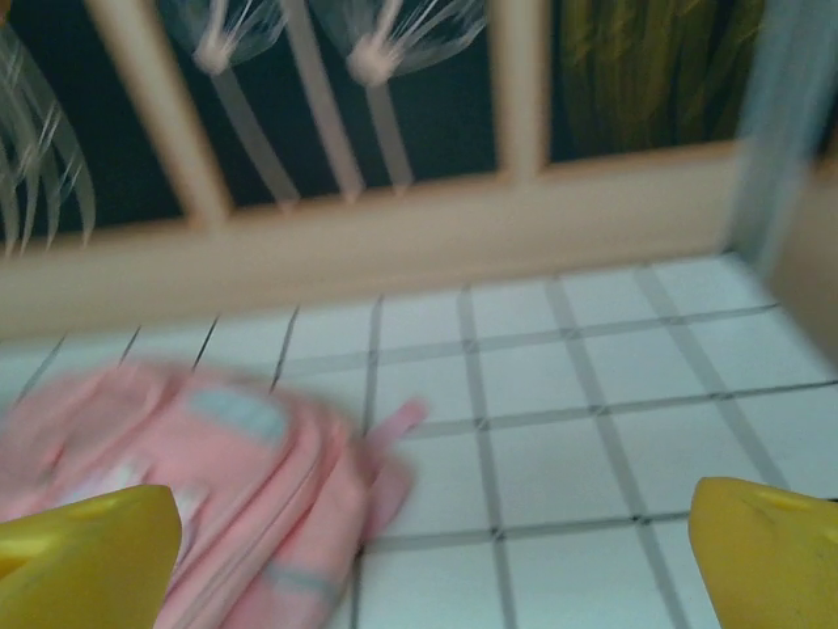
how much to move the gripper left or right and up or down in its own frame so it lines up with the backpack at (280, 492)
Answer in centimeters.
9.6 centimeters to the left; 18.7 centimeters down
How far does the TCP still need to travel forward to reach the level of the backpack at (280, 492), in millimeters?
About 192 millimeters
